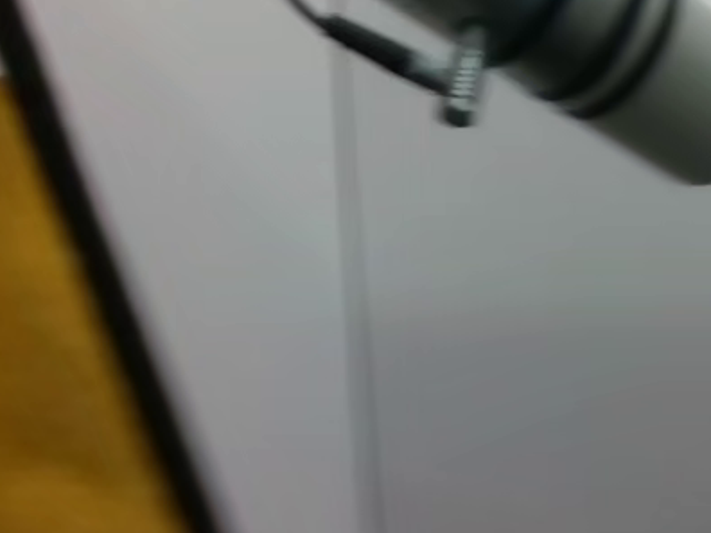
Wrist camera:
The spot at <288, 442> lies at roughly 696 mm from the camera.
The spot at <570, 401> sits 775 mm from the camera.
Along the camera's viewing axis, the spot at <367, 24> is 859 mm out.
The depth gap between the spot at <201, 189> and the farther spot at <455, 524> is 129 mm.
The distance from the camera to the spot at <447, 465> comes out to 794 mm.
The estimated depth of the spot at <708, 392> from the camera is 744 mm.
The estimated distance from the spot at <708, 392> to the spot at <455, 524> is 200 mm.
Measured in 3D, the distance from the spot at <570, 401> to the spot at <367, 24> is 332 mm.
